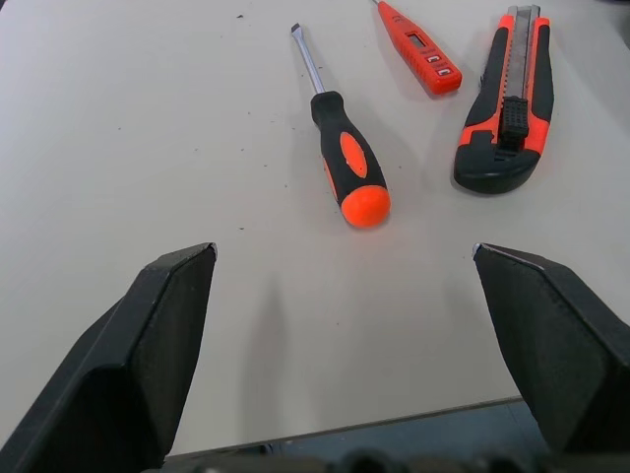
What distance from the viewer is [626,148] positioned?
0.177 meters

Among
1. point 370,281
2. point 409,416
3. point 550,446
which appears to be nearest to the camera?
point 550,446

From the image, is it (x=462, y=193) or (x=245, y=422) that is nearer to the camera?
(x=245, y=422)

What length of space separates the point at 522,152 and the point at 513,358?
0.390 feet

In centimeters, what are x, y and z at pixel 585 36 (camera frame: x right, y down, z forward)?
(15.0, -11.2, 21.3)

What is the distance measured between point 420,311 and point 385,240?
0.034 metres

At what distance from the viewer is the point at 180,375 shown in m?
0.075

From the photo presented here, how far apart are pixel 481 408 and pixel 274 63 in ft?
0.691

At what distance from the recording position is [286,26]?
0.829 ft

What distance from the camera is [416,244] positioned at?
165mm

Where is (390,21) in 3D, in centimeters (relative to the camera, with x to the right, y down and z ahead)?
(4.6, -13.3, 23.7)

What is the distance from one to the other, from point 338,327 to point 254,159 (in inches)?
3.82

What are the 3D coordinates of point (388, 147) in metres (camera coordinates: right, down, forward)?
(0.036, -0.045, 0.192)

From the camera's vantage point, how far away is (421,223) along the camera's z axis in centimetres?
17.0

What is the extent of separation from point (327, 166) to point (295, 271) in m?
0.053

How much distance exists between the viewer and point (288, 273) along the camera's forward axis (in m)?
0.164

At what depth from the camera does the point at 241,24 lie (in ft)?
0.858

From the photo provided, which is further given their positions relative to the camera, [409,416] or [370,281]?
[370,281]

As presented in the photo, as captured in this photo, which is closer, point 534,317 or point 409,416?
point 534,317

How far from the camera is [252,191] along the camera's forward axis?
0.188 meters

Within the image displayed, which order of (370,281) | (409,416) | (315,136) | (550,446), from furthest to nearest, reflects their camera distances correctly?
(315,136)
(370,281)
(409,416)
(550,446)

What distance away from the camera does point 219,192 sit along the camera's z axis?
0.622ft

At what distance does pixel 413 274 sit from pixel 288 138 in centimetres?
9.6
